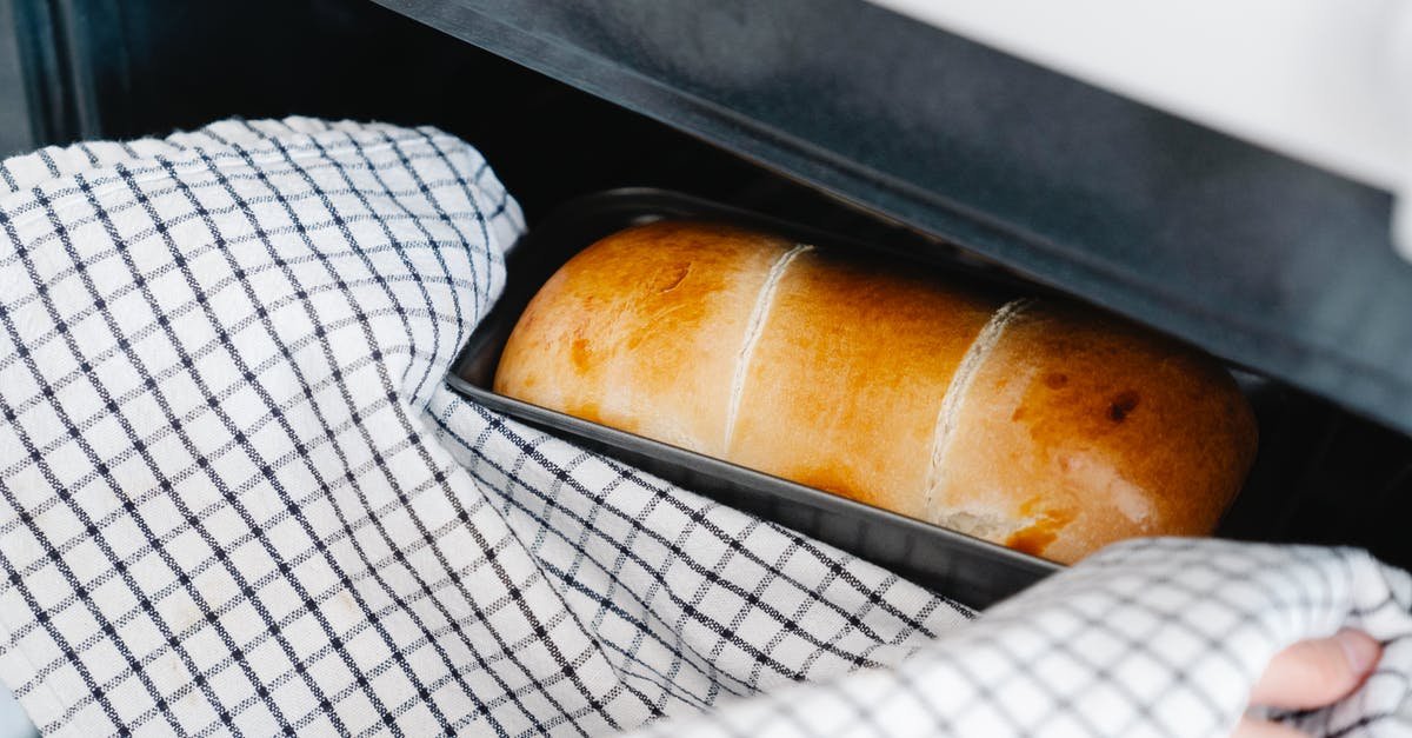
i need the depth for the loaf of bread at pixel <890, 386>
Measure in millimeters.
542 millimeters
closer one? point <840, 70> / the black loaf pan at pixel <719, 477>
point <840, 70>
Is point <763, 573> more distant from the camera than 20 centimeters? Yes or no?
yes
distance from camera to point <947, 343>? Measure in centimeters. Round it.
55 centimeters
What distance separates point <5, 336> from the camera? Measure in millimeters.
528 millimeters
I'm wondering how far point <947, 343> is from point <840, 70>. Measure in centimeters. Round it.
17 centimeters
